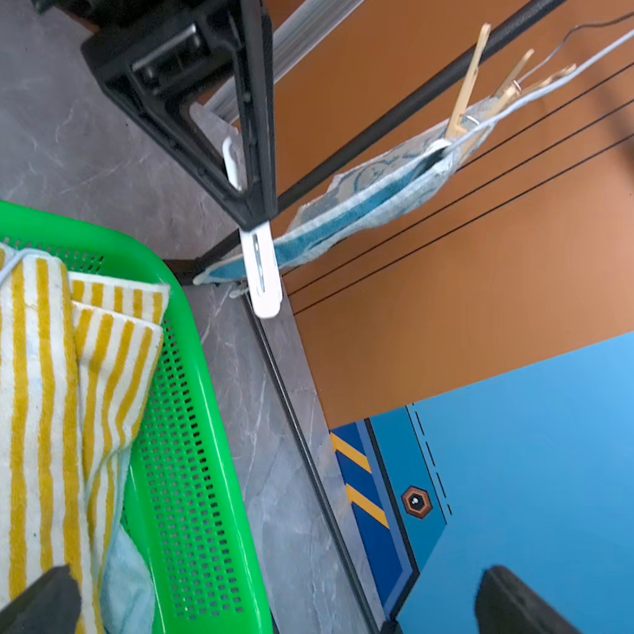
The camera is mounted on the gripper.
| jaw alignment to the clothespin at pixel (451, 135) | Right: 11.2 centimetres, up: 8.8 centimetres |
